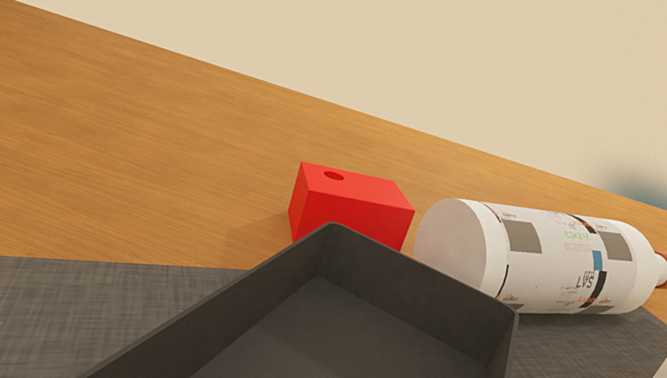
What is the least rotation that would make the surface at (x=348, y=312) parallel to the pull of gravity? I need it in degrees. 90
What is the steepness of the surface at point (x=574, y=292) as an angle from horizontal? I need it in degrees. 90
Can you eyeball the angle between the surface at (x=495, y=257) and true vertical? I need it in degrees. 30
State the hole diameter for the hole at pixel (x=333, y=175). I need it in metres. 0.016
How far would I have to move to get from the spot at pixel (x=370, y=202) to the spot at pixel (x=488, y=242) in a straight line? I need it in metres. 0.084
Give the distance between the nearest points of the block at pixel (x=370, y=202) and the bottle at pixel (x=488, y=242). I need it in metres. 0.009
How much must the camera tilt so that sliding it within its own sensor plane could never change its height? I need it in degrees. 69
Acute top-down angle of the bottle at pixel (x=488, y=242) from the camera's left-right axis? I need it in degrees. 19
